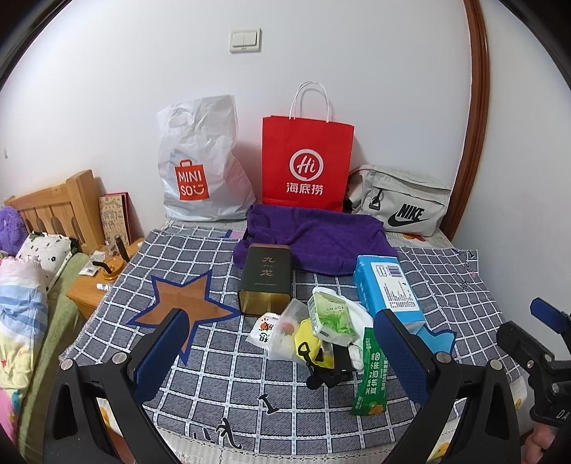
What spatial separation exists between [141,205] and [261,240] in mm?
582

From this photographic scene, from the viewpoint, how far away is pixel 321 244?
0.518 metres

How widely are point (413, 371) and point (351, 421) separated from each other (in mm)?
233

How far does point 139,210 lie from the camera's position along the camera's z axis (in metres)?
0.745

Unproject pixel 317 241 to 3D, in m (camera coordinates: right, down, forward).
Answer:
(0.078, 0.022, 0.528)

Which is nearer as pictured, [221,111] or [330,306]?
[330,306]

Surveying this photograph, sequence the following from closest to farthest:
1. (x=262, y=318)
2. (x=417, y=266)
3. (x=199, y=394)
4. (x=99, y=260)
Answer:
(x=199, y=394), (x=262, y=318), (x=417, y=266), (x=99, y=260)

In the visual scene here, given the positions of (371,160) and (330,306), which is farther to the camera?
(371,160)

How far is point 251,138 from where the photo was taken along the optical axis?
2.047 feet

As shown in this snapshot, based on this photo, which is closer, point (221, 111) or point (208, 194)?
point (221, 111)

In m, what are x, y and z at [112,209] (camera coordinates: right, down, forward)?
(-0.694, -0.106, 0.687)

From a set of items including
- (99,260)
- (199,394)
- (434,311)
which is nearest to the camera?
(199,394)

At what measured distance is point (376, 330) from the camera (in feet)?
0.334

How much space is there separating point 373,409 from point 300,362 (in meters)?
0.125

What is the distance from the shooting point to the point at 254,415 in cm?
19.9

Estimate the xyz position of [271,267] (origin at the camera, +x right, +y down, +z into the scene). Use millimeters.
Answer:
(-23, 58, 351)

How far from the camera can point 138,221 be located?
771 mm

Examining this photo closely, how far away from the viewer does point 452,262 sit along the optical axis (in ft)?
1.655

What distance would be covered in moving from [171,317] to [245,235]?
0.400 meters

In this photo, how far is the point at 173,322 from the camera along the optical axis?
3.39 inches

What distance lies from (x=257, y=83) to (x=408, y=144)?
51.1 cm

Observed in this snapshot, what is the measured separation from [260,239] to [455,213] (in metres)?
0.760

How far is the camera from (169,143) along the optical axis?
1.443 feet
